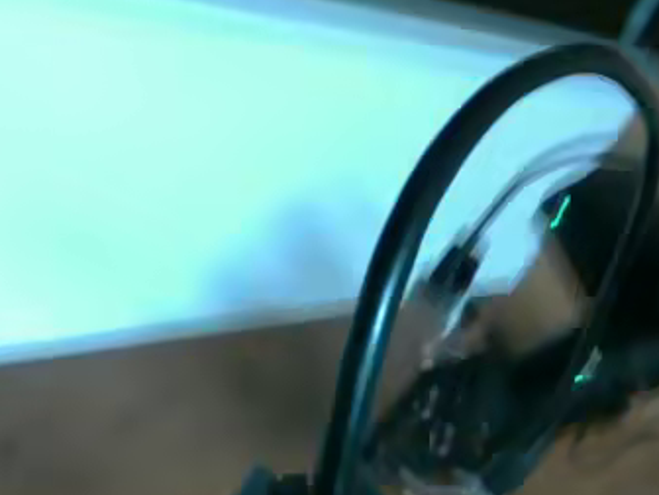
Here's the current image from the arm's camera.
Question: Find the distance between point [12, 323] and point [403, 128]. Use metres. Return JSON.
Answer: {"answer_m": 0.435}

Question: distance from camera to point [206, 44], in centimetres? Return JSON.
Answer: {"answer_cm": 50.3}

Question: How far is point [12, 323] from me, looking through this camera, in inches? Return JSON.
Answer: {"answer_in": 23.1}

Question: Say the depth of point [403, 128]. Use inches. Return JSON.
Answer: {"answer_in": 26.9}

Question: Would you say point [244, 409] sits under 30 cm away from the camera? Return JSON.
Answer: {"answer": false}

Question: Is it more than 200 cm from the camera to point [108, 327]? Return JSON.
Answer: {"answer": false}

